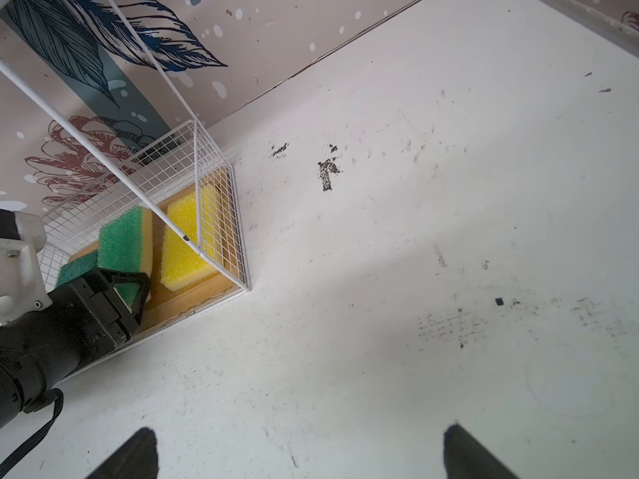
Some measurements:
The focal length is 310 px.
Prompt: How much does the wrist need to advance for the fingertips to be even with the yellow sponge at <184, 266> in millimetres? Roughly is fine. Reply in plain English.
Response: The yellow sponge at <184, 266> is 236 millimeters ahead.

Prompt: What is the lateral distance, with direction, from the gripper tips to the yellow sponge at <184, 266> in millimetres? Roughly is fine. Reply in plain English.
Response: From here, 121 millimeters to the left.

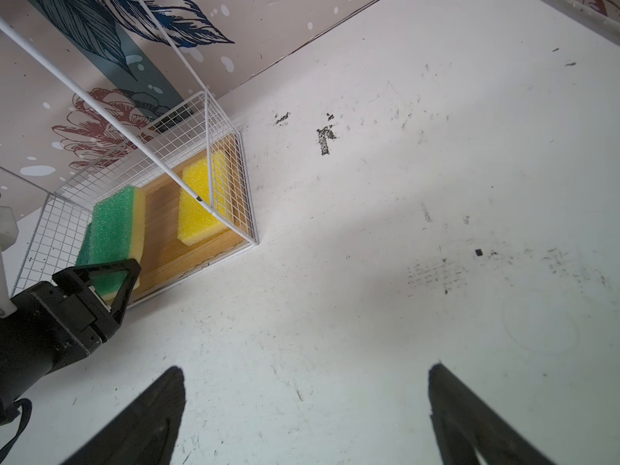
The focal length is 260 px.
Prompt: How much does the wrist need to advance for the fingertips to be even with the yellow sponge at <199, 225> in millimetres? Roughly is fine. Reply in plain English.
Response: The yellow sponge at <199, 225> is 222 millimeters ahead.

Prompt: What is the lateral distance, with direction, from the gripper tips to the yellow sponge at <199, 225> in millimetres? Roughly is fine. Reply in plain English.
Response: From here, 124 millimeters to the left.

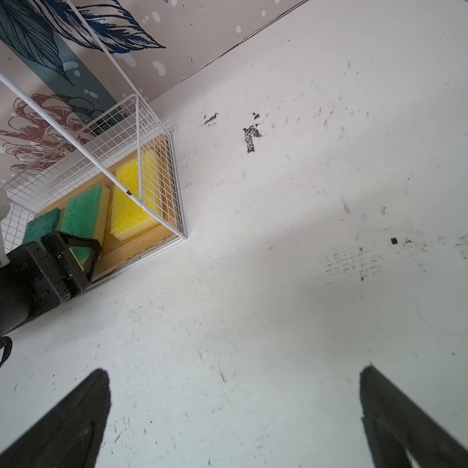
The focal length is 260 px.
Prompt: How much does the wrist need to advance for the fingertips to be even with the yellow sponge at <132, 221> in millimetres? Roughly is fine. Reply in plain English.
Response: The yellow sponge at <132, 221> is 242 millimeters ahead.

Prompt: What is the lateral distance, with direction, from the gripper tips to the yellow sponge at <132, 221> in millimetres? Roughly is fine. Reply in plain English.
Response: From here, 126 millimeters to the left.

